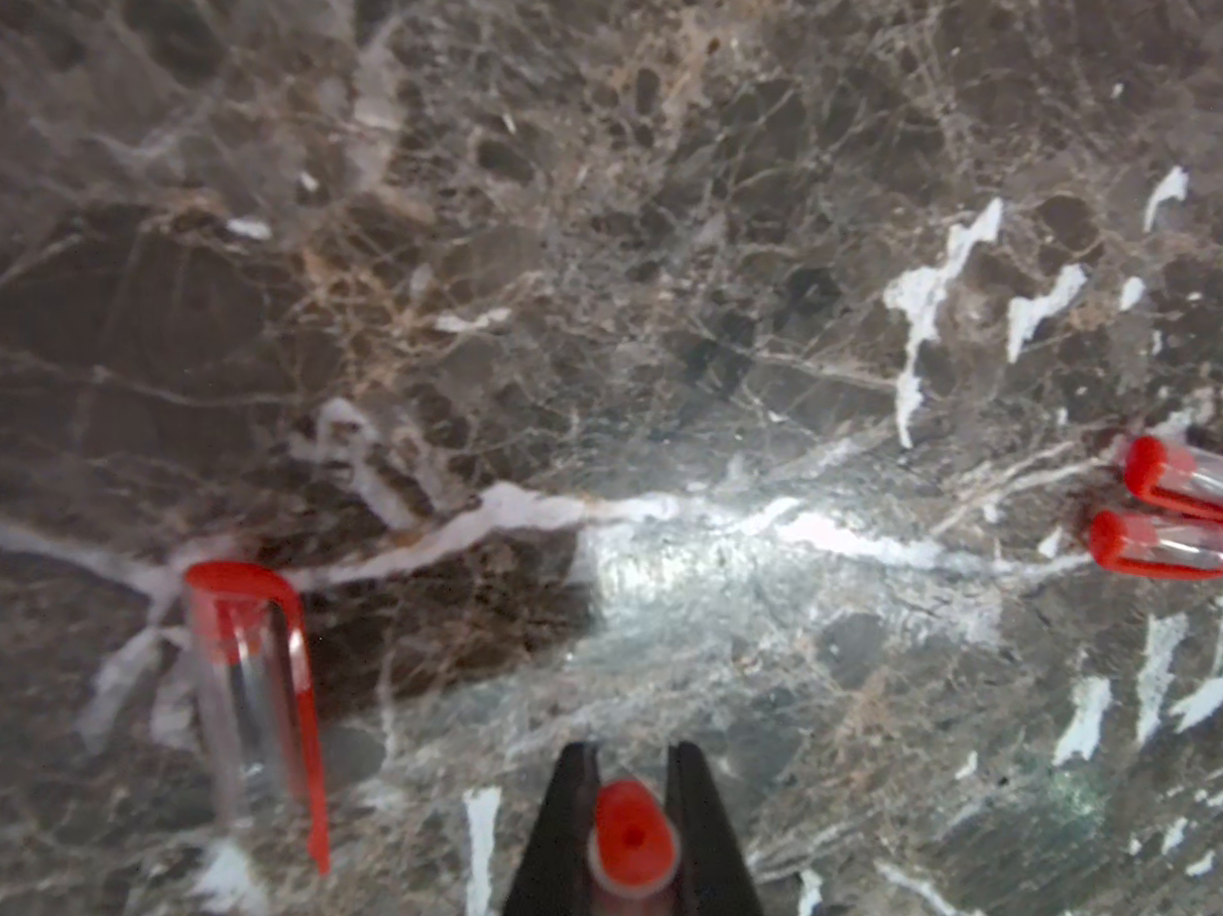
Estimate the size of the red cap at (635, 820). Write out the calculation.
Real span ~ 1.1 cm
Edge pixels: (635, 779), (635, 888)
Apparent span = 888 - 779 = 109 px
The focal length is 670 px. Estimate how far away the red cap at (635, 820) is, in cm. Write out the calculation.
Depth = focal length * real span / apparent span = 670 * 1.1 / 109 = 6.8 cm
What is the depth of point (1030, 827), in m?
0.17
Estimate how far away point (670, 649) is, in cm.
11.9
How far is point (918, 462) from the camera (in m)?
0.13
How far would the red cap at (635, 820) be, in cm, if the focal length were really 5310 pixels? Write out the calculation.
Depth = focal length * real span / apparent span = 5310 * 1.1 / 109 = 53.6 cm
